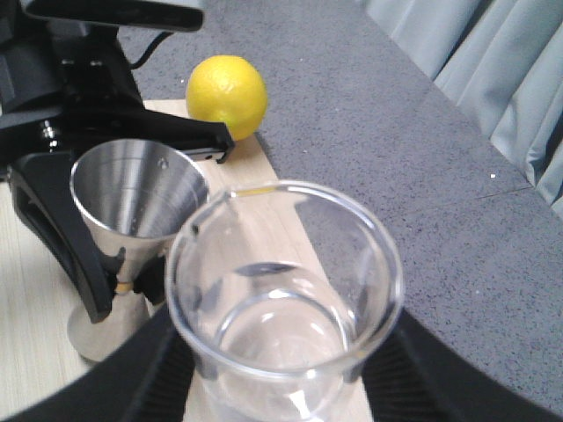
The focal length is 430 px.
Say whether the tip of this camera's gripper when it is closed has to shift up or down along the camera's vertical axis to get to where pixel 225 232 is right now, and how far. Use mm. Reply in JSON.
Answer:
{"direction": "up", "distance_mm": 24}

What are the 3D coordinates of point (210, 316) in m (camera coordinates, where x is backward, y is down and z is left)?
(-0.118, 0.031, 0.020)

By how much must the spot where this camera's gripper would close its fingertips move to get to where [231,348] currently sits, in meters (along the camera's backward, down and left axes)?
(-0.007, 0.010, 0.016)

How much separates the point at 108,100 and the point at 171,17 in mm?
50

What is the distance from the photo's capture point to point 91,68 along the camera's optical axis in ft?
0.649

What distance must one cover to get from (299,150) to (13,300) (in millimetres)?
265

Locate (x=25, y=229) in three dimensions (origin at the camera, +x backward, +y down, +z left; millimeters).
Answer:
(-267, 17, 159)

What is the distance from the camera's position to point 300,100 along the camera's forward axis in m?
0.473

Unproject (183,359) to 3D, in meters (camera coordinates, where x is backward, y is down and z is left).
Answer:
(-0.095, 0.034, 0.022)

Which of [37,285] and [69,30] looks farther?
[37,285]

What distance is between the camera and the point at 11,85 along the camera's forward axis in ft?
0.612

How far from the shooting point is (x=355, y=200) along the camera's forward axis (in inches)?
15.73

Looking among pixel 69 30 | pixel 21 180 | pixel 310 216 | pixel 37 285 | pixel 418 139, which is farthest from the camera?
pixel 418 139

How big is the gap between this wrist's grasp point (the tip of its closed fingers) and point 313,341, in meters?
0.016

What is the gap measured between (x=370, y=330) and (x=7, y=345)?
21.2cm

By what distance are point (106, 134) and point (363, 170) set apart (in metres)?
0.282

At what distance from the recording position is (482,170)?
0.497 meters

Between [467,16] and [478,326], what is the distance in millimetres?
406

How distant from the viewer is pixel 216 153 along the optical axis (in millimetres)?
246

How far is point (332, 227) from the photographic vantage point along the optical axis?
108 mm

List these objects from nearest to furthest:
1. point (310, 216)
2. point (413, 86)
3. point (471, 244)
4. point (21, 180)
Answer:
point (310, 216) → point (21, 180) → point (471, 244) → point (413, 86)

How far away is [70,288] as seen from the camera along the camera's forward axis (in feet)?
0.827

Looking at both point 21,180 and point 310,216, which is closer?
point 310,216

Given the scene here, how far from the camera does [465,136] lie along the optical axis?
21.04 inches

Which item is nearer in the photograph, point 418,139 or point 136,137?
point 136,137

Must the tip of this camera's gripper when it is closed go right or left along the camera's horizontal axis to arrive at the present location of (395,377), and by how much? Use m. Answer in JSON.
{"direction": "right", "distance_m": 0.022}

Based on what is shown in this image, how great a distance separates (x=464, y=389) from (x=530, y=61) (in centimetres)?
53.1
